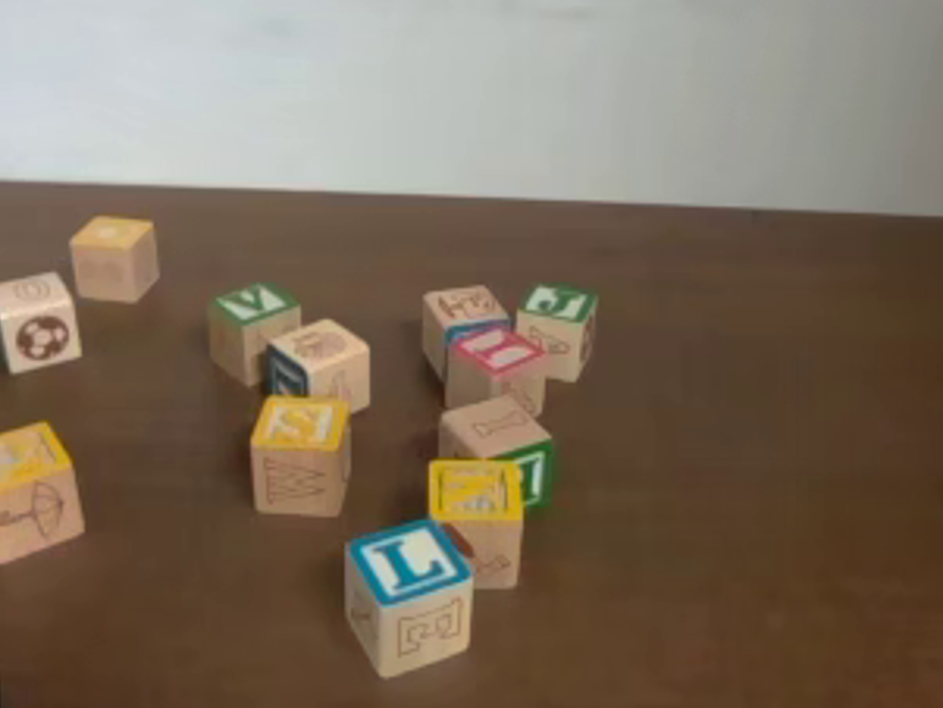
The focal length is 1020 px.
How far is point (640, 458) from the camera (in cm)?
40.6
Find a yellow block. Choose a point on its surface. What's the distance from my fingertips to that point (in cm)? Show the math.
Where the fingertips would meet: at (465, 690), depth ≈ 9.5 cm
Yellow block: at (471, 487), depth ≈ 33.8 cm
Ahead = object depth - fingertip depth = 33.8 - 9.5 = 24.3 cm
Right of the fingertips ≈ 0.2 cm
Down from the fingertips ≈ 2.2 cm
Total distance = √(ahead² + right² + down²) = √(24.3² + 0.2² + 2.2²) = 24.4 cm
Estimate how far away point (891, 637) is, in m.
0.331
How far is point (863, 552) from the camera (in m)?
0.365
